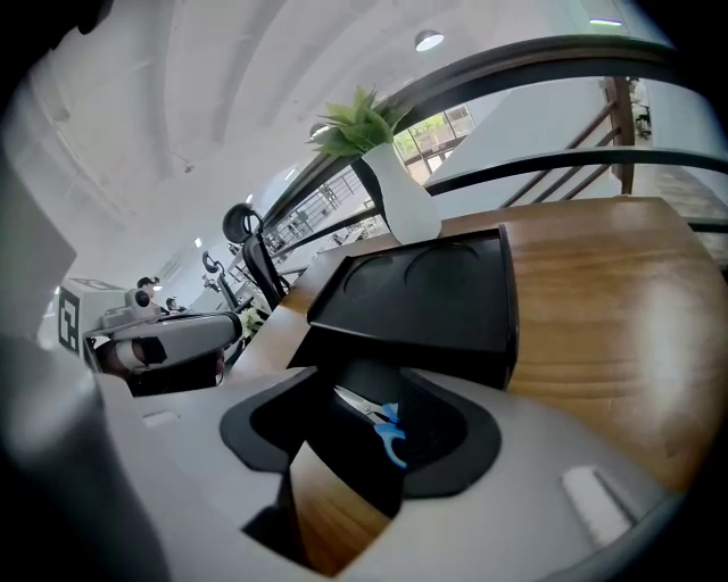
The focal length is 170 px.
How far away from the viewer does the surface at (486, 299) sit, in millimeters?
approximately 124 millimeters
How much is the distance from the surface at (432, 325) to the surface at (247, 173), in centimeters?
approximately 548 centimeters
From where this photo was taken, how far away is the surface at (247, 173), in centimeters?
approximately 357 centimeters
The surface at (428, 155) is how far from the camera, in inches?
approximately 214 inches
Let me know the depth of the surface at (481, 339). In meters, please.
approximately 0.11 meters
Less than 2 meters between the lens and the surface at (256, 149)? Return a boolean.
false
